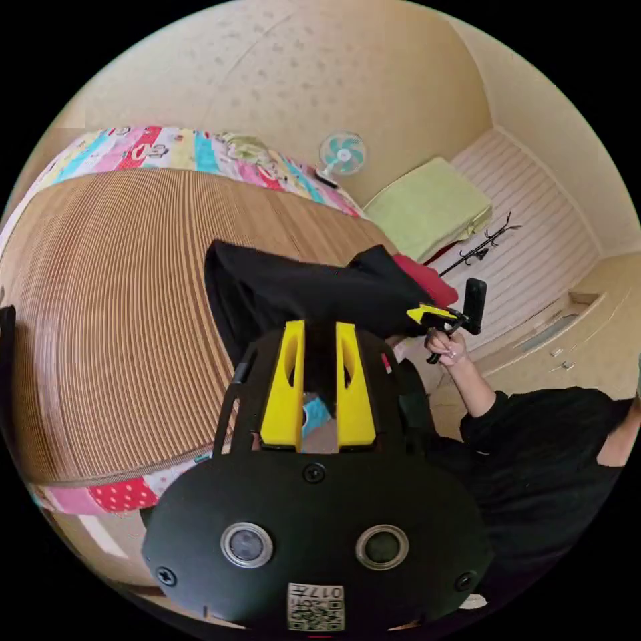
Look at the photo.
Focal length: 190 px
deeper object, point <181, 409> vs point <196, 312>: point <196, 312>
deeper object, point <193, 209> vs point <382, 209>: point <382, 209>
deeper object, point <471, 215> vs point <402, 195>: point <402, 195>
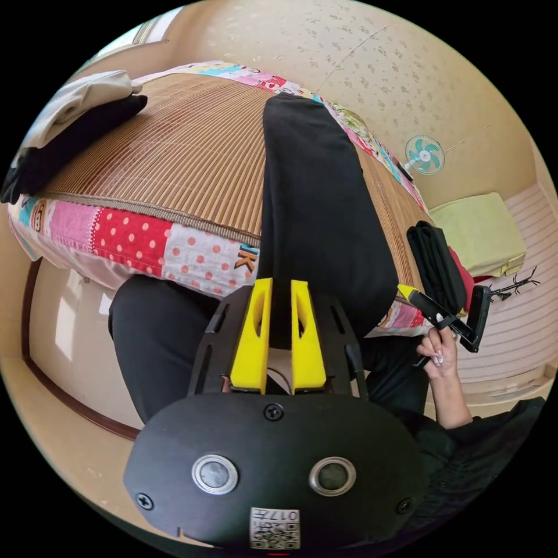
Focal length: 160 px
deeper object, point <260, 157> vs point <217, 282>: point <260, 157>
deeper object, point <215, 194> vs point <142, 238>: point <215, 194>
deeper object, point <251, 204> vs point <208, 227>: point <251, 204>
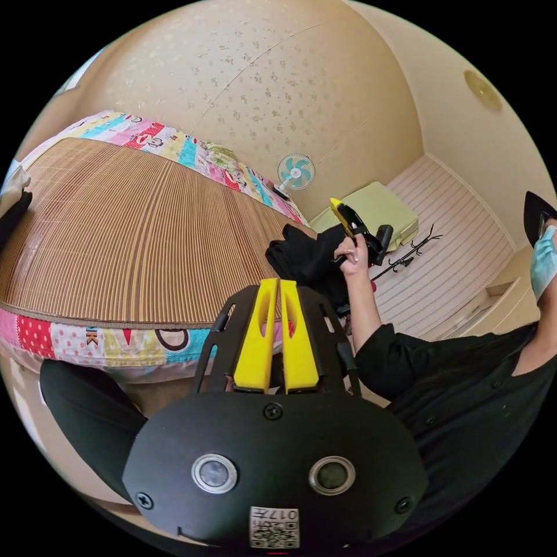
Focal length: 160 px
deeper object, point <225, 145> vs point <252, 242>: point <225, 145>
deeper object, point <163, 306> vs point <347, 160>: point <347, 160>
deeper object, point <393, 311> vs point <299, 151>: point <393, 311>
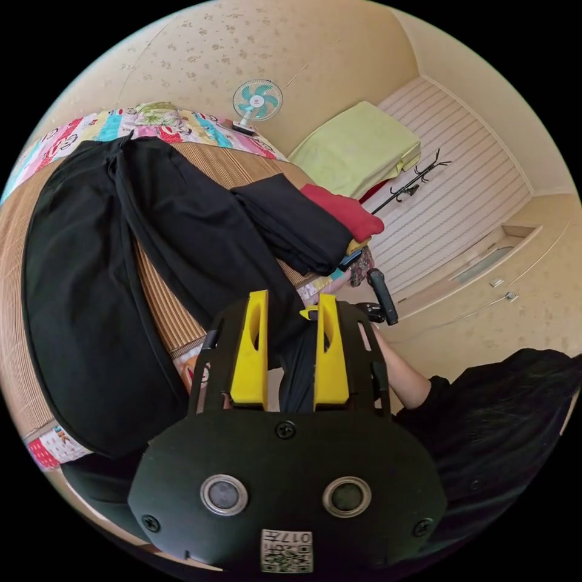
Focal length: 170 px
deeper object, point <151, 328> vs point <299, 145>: point <299, 145>
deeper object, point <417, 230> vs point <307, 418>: point <417, 230>
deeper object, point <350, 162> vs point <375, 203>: point <375, 203>
